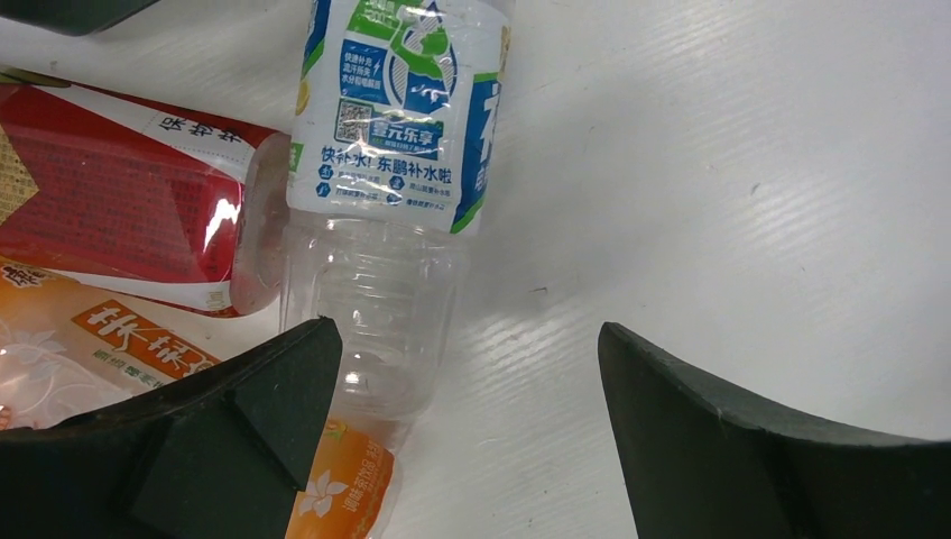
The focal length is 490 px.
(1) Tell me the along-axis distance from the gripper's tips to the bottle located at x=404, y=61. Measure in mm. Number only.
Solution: 57
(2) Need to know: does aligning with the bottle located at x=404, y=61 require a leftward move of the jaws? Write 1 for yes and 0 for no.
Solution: 1
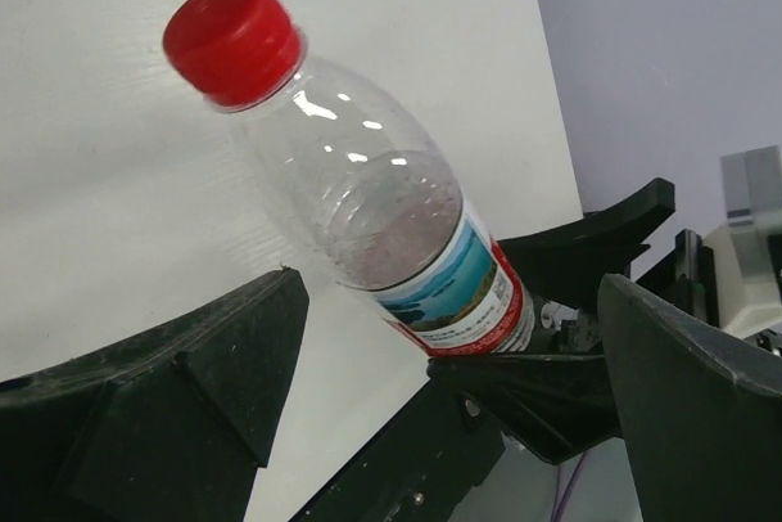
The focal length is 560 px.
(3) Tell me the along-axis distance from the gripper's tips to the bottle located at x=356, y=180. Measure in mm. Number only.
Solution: 50
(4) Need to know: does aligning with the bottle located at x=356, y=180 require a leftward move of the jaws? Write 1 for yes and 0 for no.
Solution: 1
